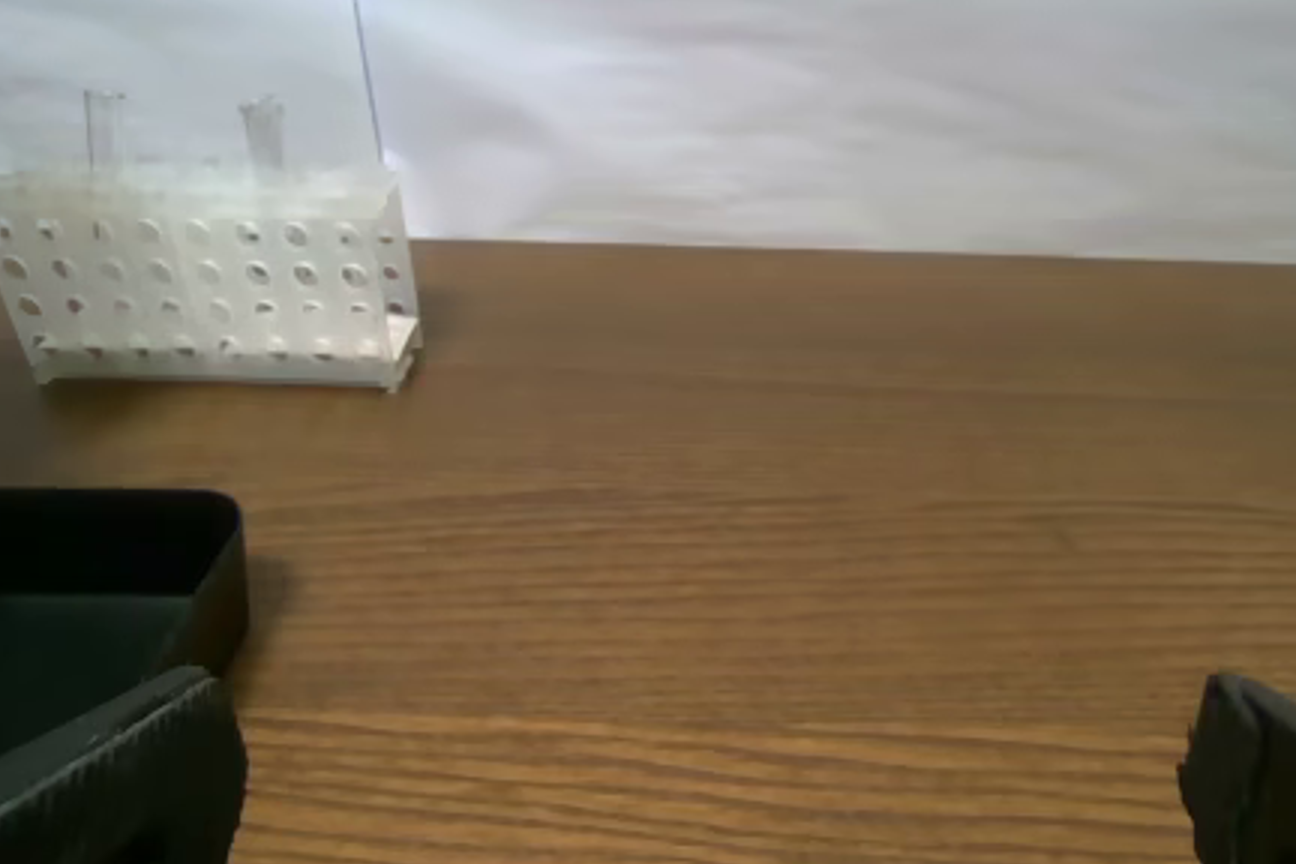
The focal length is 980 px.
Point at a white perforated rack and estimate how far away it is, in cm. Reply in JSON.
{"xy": [211, 274], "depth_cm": 43.7}
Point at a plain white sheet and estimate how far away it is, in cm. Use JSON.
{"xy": [1264, 73], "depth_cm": 55.9}
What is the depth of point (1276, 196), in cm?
59.9
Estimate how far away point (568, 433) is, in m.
0.440
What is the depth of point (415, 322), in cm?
47.8
